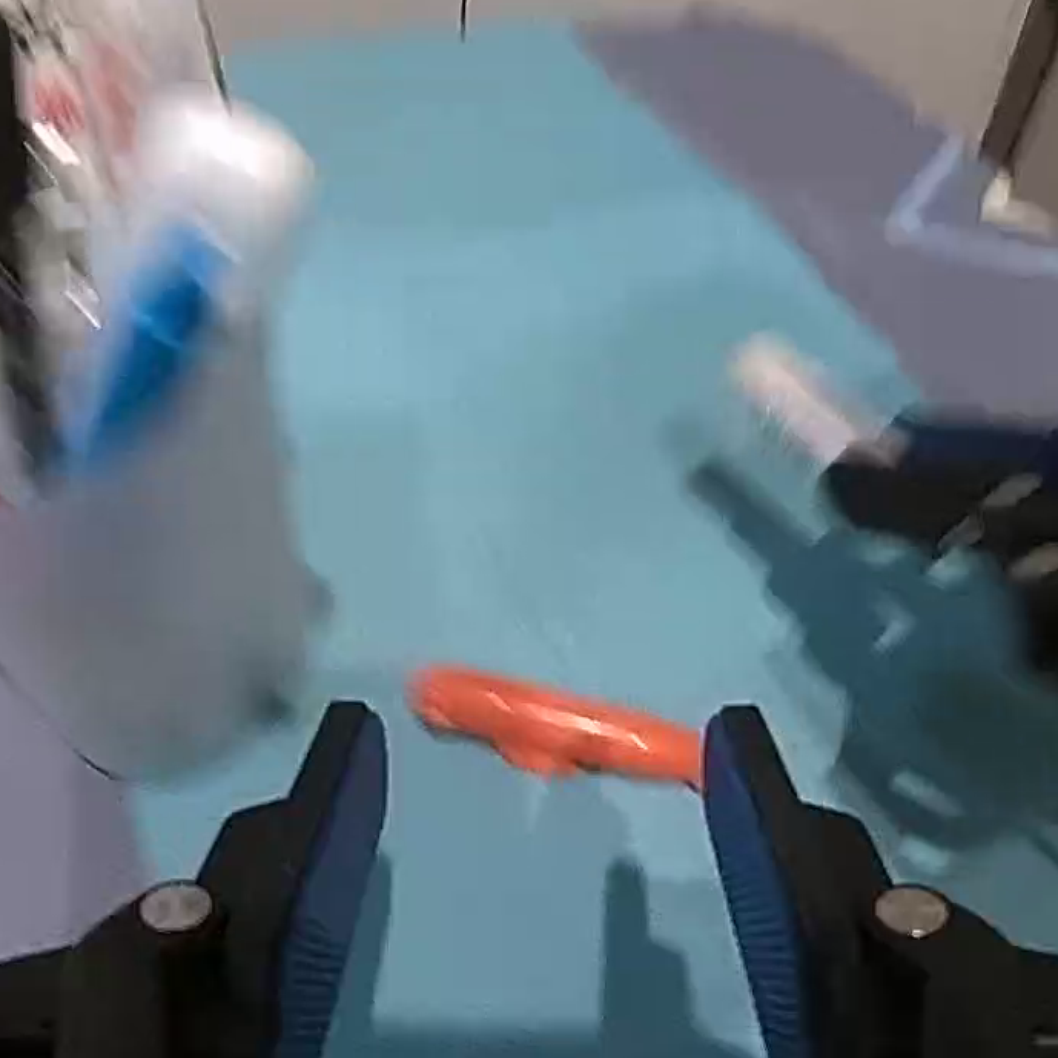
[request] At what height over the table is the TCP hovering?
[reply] ~6.0 cm
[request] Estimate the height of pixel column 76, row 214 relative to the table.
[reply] ~9.3 cm
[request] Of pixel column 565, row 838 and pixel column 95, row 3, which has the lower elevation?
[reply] pixel column 565, row 838
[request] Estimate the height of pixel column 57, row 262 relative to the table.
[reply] ~8.6 cm
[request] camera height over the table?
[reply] ~18.0 cm
